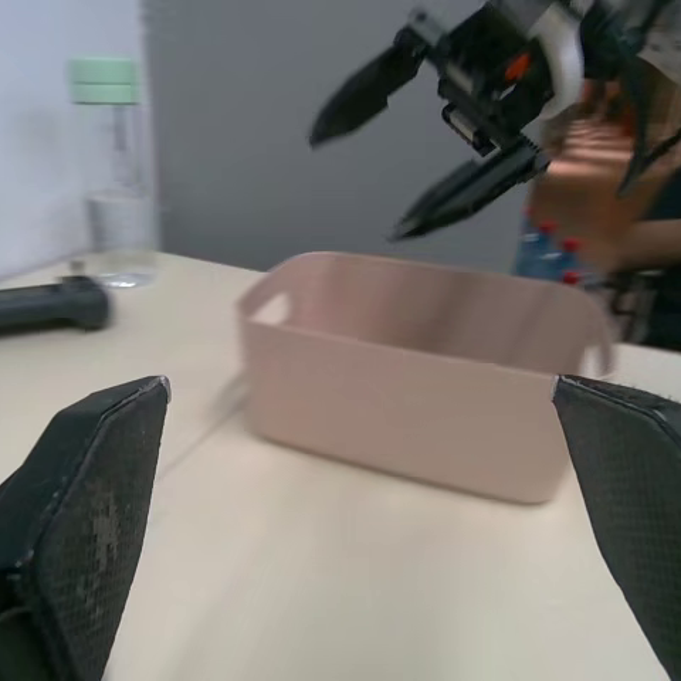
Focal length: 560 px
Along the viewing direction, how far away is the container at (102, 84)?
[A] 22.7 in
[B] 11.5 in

A

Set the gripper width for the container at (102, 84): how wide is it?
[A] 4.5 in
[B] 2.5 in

B

